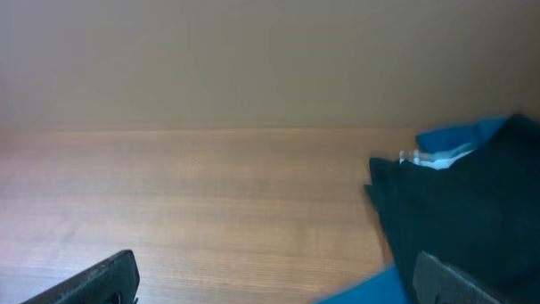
**Relative to where the hand is now, is the black garment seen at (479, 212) left or right?**
right

**Determine if the end effector, advanced 30 cm along its pointing direction, would still be short of the black garment.**
no

